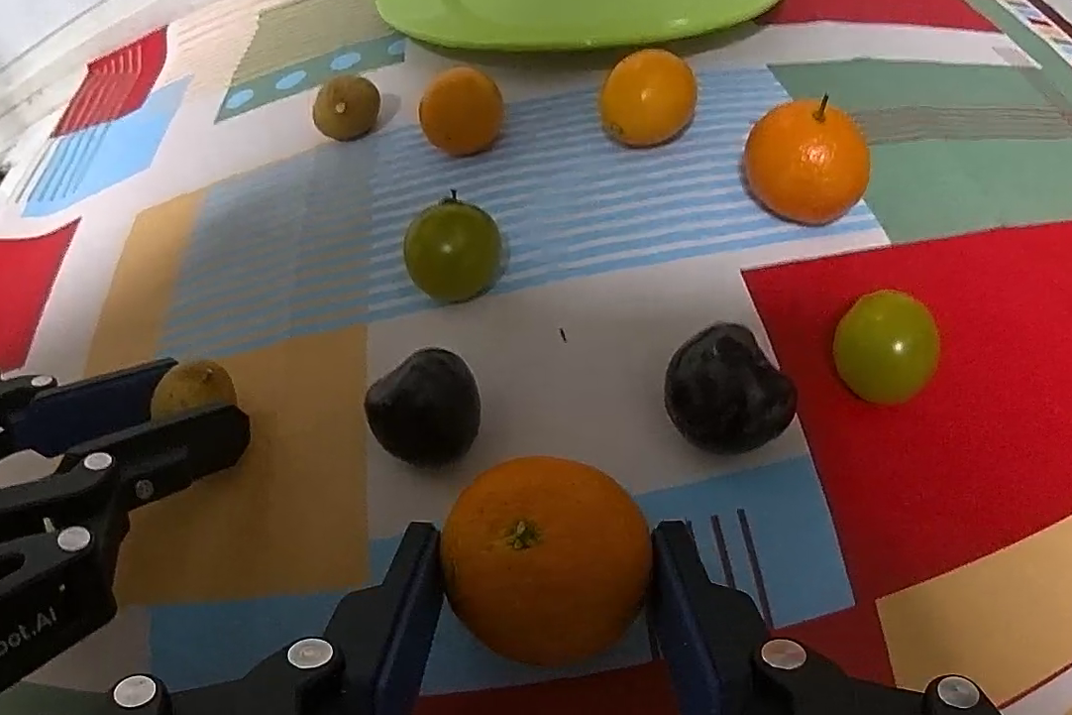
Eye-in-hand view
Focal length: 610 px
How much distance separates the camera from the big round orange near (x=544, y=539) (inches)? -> 4.0 inches.
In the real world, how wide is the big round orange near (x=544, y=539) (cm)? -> 3.8 centimeters.
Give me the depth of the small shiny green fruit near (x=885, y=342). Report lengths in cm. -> 13.2 centimeters.
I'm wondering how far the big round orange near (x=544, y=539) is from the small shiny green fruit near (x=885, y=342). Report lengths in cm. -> 9.5 centimeters.
